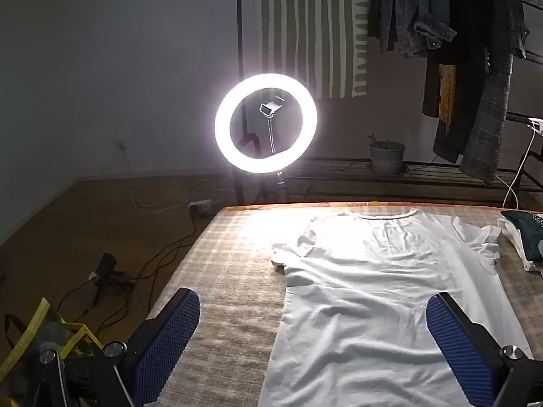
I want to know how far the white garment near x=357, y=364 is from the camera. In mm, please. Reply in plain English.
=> Maybe 332 millimetres.
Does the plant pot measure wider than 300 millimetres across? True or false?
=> False
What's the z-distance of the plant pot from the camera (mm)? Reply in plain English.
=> The plant pot sits about 1077 millimetres away.
